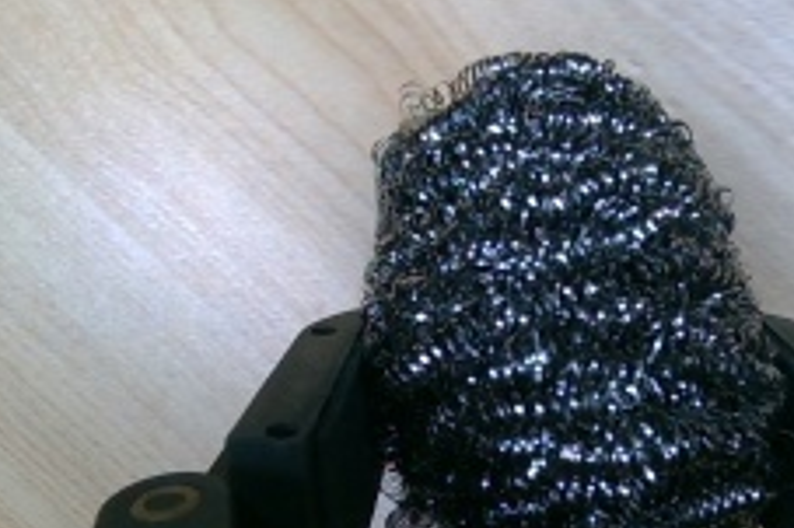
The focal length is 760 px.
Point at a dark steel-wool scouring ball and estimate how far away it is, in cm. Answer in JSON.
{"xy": [578, 386], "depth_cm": 6.9}
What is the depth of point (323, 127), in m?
0.142
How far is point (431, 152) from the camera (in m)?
0.078
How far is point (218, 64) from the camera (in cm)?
14.2
